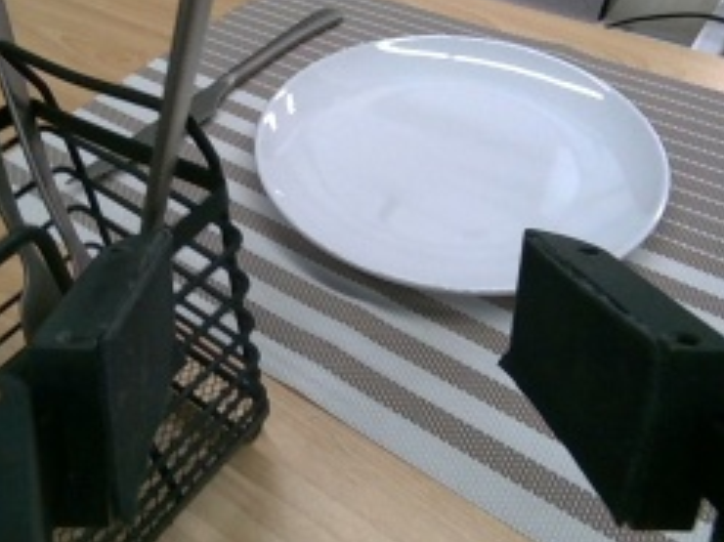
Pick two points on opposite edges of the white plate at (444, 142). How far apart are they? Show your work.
True size ≈ 19.4 cm
Edge pixels: (259, 164), (666, 164)
Apparent size = 666 - 259 = 407 px
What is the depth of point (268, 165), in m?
0.314
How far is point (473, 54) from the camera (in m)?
0.378
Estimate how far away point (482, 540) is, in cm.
20.6
